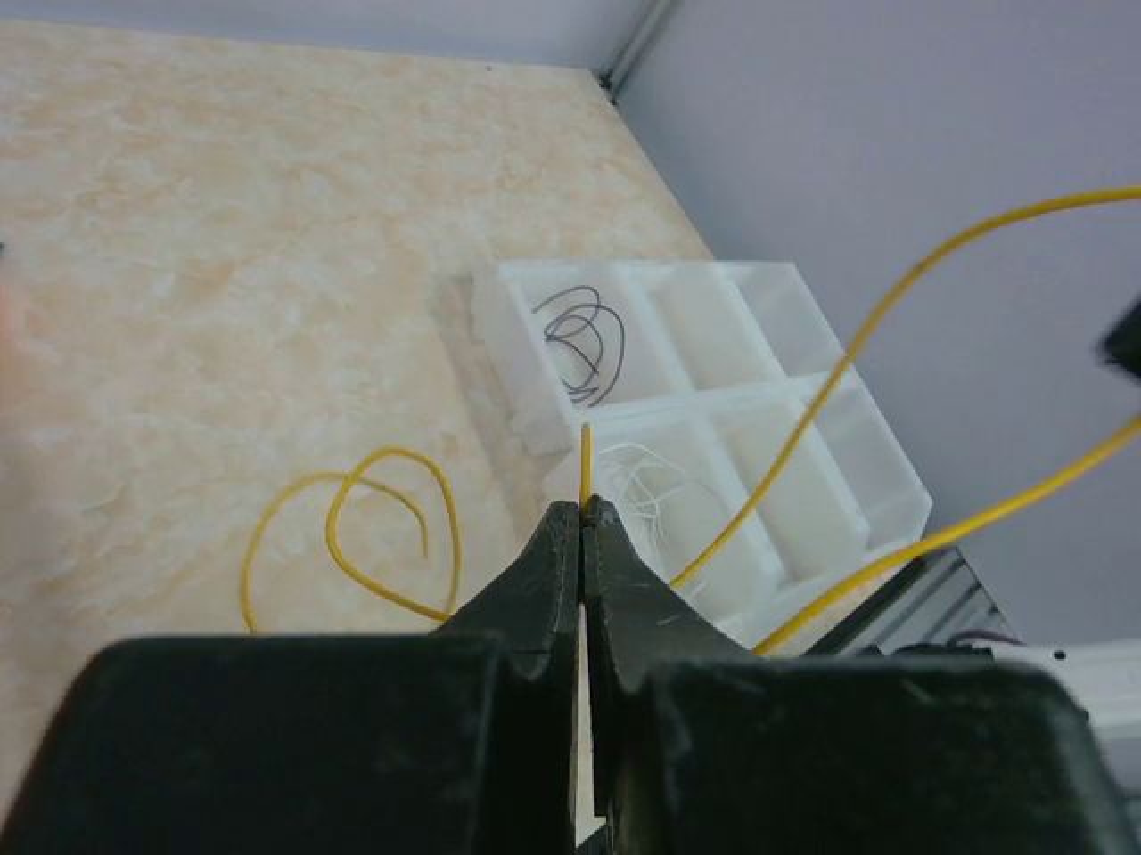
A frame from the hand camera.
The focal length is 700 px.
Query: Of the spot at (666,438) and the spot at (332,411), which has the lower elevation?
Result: the spot at (332,411)
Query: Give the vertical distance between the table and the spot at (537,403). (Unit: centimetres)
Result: 4.5 cm
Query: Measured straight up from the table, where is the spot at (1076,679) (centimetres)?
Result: 20.2 cm
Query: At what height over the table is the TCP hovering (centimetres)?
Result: 32.1 cm
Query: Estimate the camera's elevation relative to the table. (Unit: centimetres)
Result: 44.1 cm
